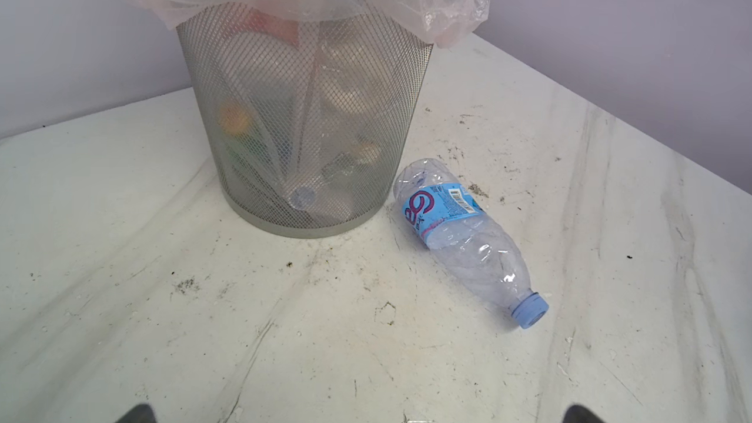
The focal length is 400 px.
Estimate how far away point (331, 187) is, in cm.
38.7
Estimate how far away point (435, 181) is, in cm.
43.5
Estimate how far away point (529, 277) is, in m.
0.431
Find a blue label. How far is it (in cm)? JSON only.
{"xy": [441, 203], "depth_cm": 41.2}
